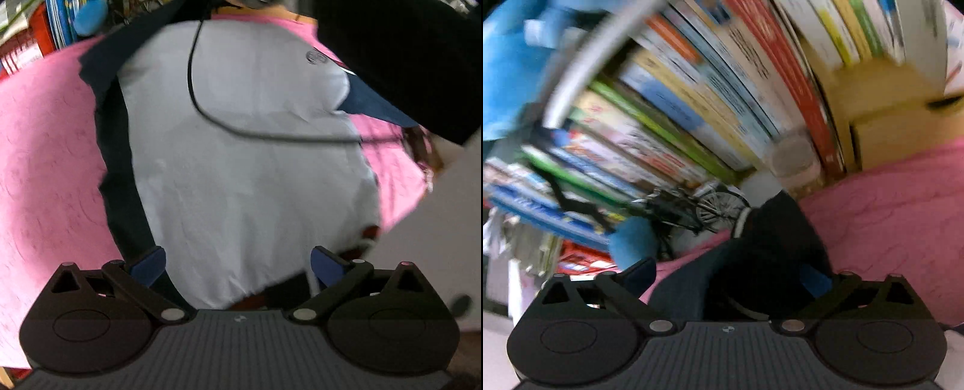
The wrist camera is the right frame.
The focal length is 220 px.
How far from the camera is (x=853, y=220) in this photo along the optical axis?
0.729 feet

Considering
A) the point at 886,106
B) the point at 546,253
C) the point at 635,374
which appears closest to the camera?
the point at 635,374

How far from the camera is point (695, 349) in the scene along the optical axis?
46mm

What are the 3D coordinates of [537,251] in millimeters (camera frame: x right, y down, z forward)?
(-289, 68, 246)

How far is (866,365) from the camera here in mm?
35

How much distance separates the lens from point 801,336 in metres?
0.052

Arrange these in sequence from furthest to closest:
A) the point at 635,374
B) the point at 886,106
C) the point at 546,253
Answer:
1. the point at 546,253
2. the point at 886,106
3. the point at 635,374

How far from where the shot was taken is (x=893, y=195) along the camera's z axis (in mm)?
201

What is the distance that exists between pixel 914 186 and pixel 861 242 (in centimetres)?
9.2

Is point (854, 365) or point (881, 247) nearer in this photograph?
point (854, 365)

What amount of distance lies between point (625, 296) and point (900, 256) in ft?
0.793

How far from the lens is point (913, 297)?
5.7 cm

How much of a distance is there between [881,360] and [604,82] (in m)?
0.308

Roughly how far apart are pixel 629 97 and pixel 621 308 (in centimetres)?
25.0

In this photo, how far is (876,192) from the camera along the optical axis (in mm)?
213

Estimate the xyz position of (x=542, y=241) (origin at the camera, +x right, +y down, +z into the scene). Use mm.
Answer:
(-284, 52, 254)

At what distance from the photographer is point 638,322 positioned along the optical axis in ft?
0.182

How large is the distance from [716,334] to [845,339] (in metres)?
0.034

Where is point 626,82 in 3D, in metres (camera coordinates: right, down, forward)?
(-0.120, -0.147, 0.219)

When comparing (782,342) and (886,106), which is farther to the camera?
(886,106)

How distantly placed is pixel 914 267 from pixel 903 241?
0.104 feet

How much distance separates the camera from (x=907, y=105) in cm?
15.0
